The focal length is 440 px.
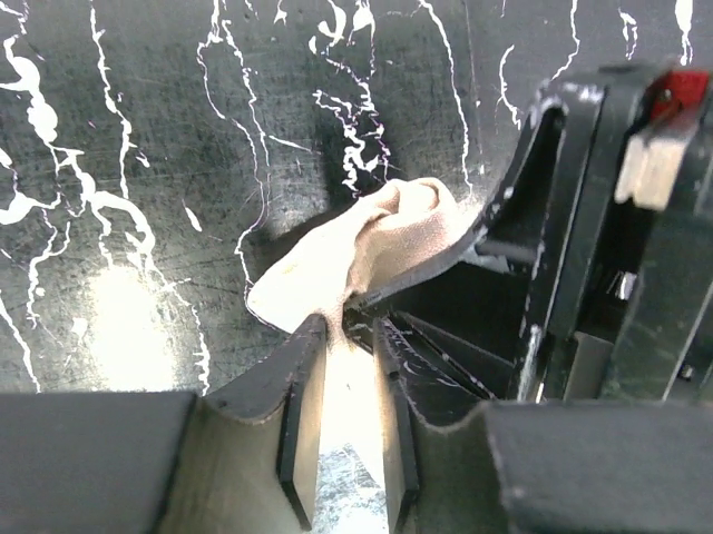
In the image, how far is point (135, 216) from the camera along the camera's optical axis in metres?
0.166

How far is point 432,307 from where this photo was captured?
0.132 metres

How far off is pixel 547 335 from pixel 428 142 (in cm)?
12.4

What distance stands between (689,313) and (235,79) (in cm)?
16.4

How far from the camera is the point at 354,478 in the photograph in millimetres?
206

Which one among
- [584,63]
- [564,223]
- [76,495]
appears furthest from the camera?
[584,63]

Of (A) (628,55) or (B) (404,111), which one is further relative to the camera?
(A) (628,55)

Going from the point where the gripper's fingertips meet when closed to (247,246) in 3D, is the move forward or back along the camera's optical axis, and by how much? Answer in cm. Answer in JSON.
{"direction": "forward", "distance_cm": 3.0}

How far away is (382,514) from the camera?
213 mm

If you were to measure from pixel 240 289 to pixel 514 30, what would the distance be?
17.0 centimetres

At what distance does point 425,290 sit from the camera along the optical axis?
0.131m

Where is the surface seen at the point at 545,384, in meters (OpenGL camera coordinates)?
(0.042, -0.025, -0.096)

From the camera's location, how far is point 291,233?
0.600 feet

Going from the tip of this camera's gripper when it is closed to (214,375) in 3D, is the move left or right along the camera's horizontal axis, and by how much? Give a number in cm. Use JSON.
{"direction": "left", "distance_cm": 5.9}

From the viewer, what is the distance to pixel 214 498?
4.3 centimetres

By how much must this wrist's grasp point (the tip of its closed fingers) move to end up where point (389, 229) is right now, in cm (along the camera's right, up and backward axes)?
(1.3, 3.4, -0.7)

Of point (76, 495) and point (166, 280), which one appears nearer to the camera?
point (76, 495)

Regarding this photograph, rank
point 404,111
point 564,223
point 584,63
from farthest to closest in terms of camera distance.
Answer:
point 584,63 > point 404,111 > point 564,223

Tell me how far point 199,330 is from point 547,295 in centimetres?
13.8

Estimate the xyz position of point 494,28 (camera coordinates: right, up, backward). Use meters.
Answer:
(0.062, 0.110, -0.195)

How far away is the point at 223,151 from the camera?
171mm

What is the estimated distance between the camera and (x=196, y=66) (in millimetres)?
165

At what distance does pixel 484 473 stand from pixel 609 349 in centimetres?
5.8

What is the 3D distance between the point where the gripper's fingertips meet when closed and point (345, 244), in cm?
2.9

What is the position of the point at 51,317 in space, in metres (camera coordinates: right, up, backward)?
(-0.116, -0.018, -0.163)

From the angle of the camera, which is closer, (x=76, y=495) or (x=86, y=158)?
(x=76, y=495)

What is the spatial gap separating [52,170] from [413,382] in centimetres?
15.2
